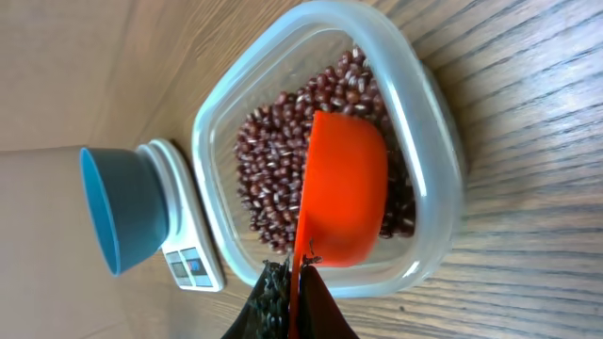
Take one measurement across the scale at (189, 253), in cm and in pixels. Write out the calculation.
Real span: about 21.3 cm
Edge pixels: (155, 139), (201, 290)
Span in pixels = sqrt((201 - 155)^2 + (290 - 139)^2) = 158 px
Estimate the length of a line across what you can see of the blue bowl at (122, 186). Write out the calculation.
Real span: about 14.0 cm
Edge pixels: (113, 149), (141, 262)
Span in pixels = sqrt((141 - 113)^2 + (262 - 149)^2) = 116 px
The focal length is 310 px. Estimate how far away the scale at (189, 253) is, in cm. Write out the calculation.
Distance from the camera = focal length * real span / span in pixels = 310 * 21.3 / 158 = 41.8 cm
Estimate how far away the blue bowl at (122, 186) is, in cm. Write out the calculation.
Distance from the camera = focal length * real span / span in pixels = 310 * 14.0 / 116 = 37.4 cm
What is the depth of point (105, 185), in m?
0.326
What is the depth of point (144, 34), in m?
0.448
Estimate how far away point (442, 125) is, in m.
0.093
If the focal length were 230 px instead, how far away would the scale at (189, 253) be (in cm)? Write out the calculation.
Distance from the camera = focal length * real span / span in pixels = 230 * 21.3 / 158 = 31.0 cm
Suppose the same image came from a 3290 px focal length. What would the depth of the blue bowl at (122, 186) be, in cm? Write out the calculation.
Distance from the camera = focal length * real span / span in pixels = 3290 * 14.0 / 116 = 397.1 cm
